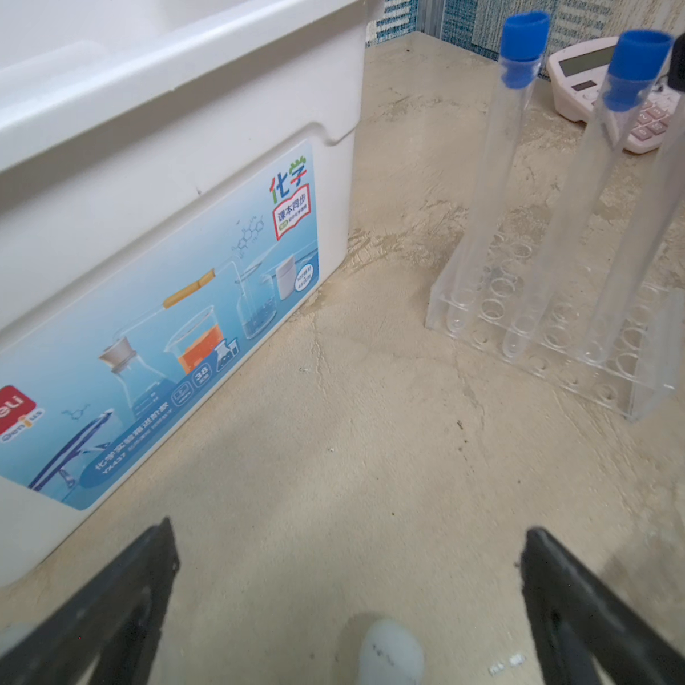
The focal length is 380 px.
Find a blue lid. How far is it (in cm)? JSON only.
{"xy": [526, 29], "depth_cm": 13.4}
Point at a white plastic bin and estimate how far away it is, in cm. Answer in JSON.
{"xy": [62, 150], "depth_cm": 10.5}
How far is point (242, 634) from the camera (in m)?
0.17
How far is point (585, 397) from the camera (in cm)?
23.0
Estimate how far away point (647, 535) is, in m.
0.19
